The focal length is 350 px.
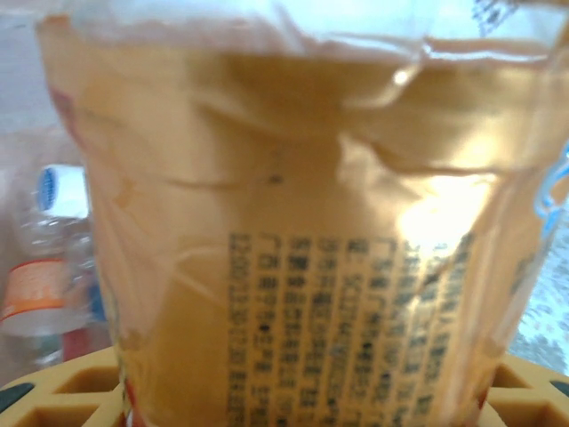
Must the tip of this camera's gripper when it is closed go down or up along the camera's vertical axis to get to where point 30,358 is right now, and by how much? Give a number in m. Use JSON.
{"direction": "down", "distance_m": 0.068}

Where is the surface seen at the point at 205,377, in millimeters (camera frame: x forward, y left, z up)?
(52, 11, -25)

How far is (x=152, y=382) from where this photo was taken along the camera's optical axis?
0.06 m

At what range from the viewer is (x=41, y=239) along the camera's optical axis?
0.25 metres

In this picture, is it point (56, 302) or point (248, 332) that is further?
point (56, 302)

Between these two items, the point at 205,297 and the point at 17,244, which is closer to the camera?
the point at 205,297

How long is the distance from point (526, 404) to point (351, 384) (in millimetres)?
30

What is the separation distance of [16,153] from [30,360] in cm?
14.6

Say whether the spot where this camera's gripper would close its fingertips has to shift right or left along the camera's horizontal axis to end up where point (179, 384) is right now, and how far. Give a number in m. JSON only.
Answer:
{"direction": "left", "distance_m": 0.018}

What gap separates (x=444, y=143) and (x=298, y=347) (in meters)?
0.04

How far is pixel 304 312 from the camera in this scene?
0.05m

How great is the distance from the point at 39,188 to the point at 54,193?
1.2 centimetres

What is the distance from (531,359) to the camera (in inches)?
22.78

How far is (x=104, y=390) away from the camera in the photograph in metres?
0.07

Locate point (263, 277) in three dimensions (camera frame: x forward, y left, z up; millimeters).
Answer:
(51, 2, -9)

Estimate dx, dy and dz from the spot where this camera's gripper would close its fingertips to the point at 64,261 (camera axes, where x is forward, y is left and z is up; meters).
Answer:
(0.155, 0.157, 0.000)

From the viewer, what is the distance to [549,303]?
64.1cm

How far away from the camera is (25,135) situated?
8.51 inches

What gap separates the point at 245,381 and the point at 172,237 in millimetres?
24

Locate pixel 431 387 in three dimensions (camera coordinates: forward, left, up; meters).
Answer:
(0.054, -0.024, -0.027)

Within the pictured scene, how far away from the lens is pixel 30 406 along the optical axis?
0.186 feet

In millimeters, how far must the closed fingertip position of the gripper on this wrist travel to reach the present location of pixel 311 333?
45

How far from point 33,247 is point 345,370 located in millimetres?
273

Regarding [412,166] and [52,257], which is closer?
[412,166]

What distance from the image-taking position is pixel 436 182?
5.1cm
